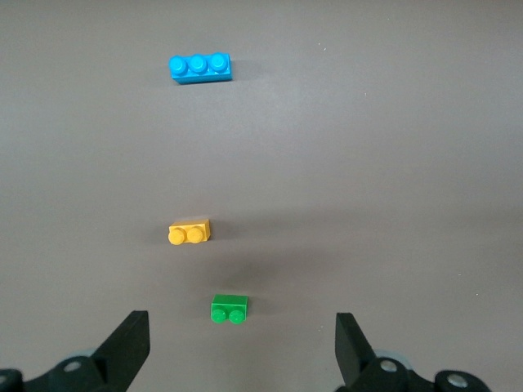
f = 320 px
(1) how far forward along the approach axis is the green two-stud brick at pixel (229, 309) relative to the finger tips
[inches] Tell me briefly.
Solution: Approximately 15.2 inches.
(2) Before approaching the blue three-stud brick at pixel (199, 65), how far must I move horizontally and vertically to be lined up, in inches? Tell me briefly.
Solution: Translate 3.6 inches to the left and 9.6 inches up.
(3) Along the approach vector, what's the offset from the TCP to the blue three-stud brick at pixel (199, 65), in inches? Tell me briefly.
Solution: The blue three-stud brick at pixel (199, 65) is 13.9 inches ahead.
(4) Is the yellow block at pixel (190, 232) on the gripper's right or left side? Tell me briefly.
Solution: That's left.
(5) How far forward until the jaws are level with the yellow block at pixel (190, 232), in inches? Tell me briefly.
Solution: Roughly 14.5 inches ahead of the tips.
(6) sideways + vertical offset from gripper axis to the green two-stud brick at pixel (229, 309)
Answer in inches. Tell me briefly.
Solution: Move 2.1 inches to the left and 6.6 inches down.
